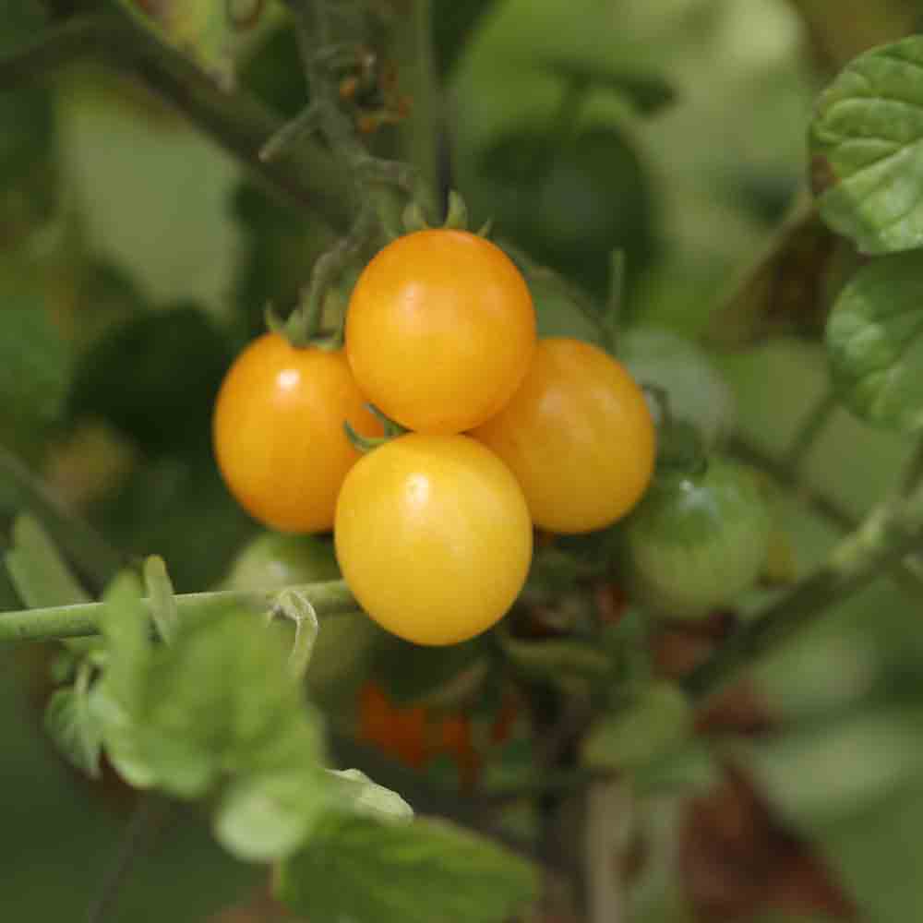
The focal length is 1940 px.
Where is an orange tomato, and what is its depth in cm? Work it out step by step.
Location: (440, 330)
Edge pixels: (431, 432), (449, 231)
Span in the image = √((449 - 431)² + (432 - 231)²) = 202 px
True span ≈ 2.6 cm
Depth = focal length × true span / span in the image = 1940 × 2.6 / 202 = 25.0 cm
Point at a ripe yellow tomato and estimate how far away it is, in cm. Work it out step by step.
Location: (434, 538)
Edge pixels: (406, 435), (461, 640)
Span in the image = √((461 - 406)² + (640 - 435)²) = 212 px
True span ≈ 2.7 cm
Depth = focal length × true span / span in the image = 1940 × 2.7 / 212 = 24.7 cm
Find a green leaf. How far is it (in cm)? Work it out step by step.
Location: (223, 707)
Edge pixels: (142, 751), (288, 672)
Span in the image = √((288 - 142)² + (751 - 672)²) = 166 px
True span ≈ 1.8 cm
Depth = focal length × true span / span in the image = 1940 × 1.8 / 166 = 21.0 cm
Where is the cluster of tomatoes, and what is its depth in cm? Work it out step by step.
Location: (450, 443)
Edge pixels: (214, 436), (653, 436)
Span in the image = 653 - 214 = 439 px
True span ≈ 5.7 cm
Depth = focal length × true span / span in the image = 1940 × 5.7 / 439 = 25.2 cm
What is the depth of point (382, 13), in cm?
33.2
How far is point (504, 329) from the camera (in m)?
0.249
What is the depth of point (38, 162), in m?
0.411
